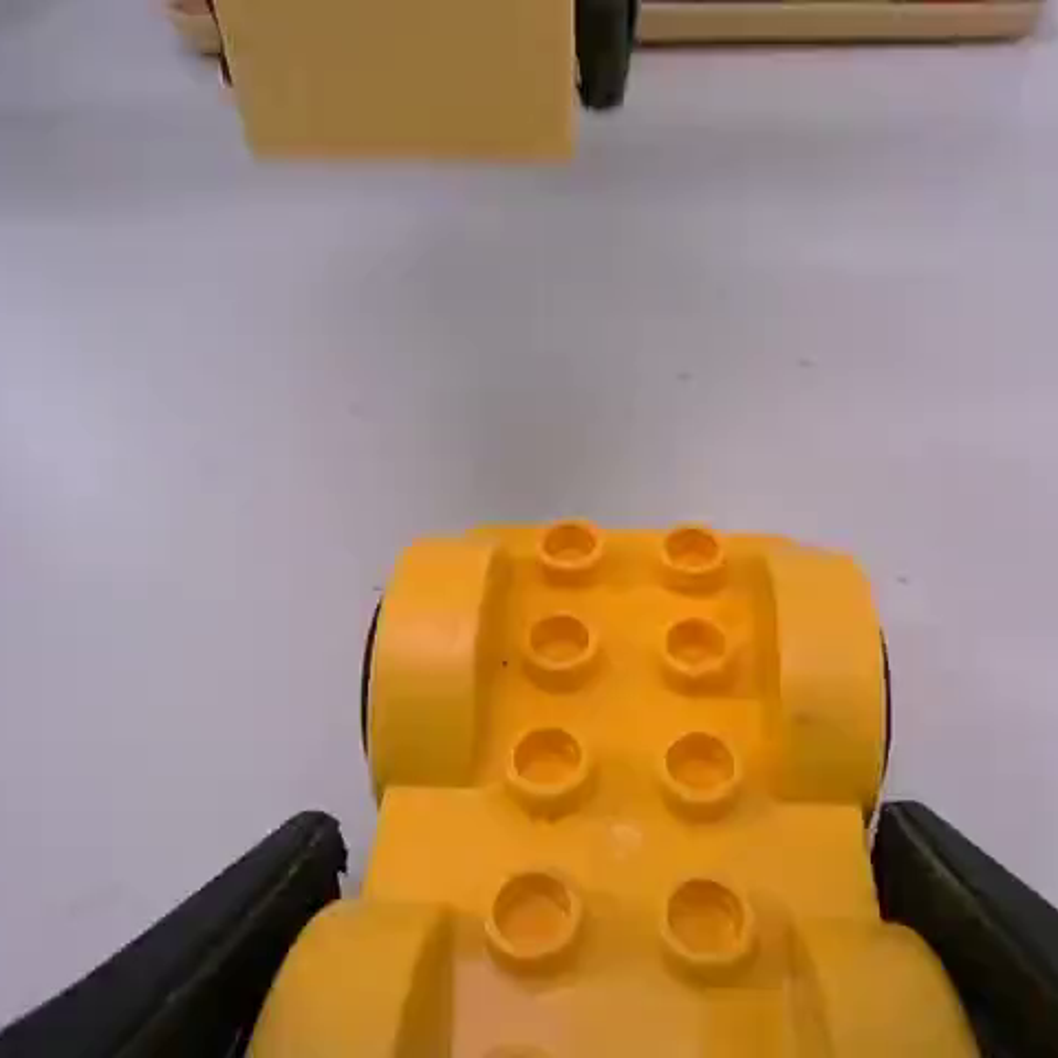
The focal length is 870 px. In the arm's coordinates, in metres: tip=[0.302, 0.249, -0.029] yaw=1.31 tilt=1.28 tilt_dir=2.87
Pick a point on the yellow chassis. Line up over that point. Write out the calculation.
Yellow chassis: pixel (627, 640)
Where the gripper would land: (615, 856)
Error right in the image ≈ 0.002 m
Error up in the image ≈ 0.021 m
Image right, in the arm's axes = (cos(yaw), sin(yaw)) = (cos(1.31), sin(1.31)) = (0.258, 0.966)
Image up, in the arm's axes = (-sin(yaw), cos(yaw)) = (-0.966, 0.258)
Move = error right × image right + error up × image up = 0.002 × (0.258, 0.966) + 0.021 × (-0.966, 0.258) = (-0.020, 0.007) m
New position = tip + move = (0.302, 0.249) + (-0.020, 0.007) = (0.282, 0.256) m
Distance to move = √((-0.020)² + 0.007²) = 0.021 m
Lined up before the move (within 0.02 m)? 0.021 ≥ 0.02, so no
